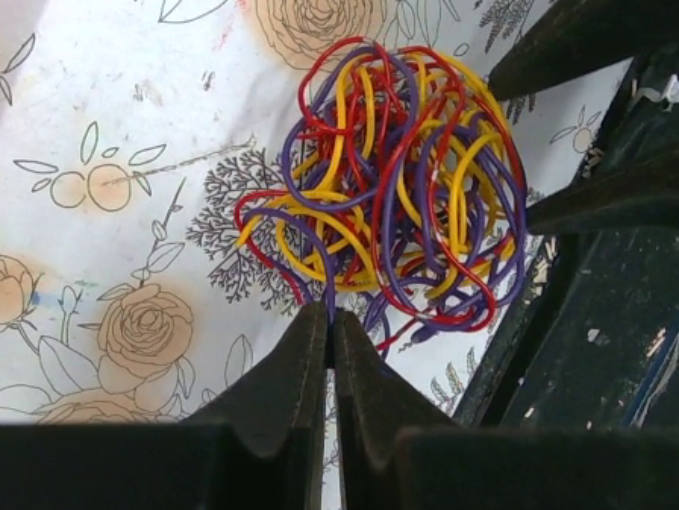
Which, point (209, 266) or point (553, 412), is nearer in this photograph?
point (209, 266)

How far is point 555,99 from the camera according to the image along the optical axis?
0.199 meters

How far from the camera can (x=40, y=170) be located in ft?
0.498

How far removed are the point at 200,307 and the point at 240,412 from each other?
0.099 m

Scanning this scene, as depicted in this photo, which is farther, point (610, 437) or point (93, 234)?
point (93, 234)

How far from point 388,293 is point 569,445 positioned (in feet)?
0.402

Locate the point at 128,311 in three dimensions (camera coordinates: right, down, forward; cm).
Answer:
(-6.0, 1.6, 16.9)

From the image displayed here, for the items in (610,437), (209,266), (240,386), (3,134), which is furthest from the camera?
(209,266)

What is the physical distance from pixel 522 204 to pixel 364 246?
1.62 inches

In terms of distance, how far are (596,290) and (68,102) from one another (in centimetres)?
19.7

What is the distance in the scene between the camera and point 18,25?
0.465 feet

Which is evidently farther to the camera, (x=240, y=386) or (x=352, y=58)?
(x=352, y=58)

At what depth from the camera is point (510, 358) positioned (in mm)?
236

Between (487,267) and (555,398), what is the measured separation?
0.109 m

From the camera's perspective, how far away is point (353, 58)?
15.4 cm

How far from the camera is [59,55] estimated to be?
0.480 ft

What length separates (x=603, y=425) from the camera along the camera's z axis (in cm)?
25.4

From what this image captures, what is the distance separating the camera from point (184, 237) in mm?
169

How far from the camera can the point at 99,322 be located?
167 millimetres

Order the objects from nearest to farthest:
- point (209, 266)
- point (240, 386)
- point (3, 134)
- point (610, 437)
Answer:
point (610, 437), point (240, 386), point (3, 134), point (209, 266)

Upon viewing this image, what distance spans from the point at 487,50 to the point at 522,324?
0.106 meters

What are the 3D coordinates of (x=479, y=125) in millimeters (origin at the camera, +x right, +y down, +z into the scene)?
(36, -34, 154)

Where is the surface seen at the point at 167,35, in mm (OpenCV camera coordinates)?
(-45, -57, 154)
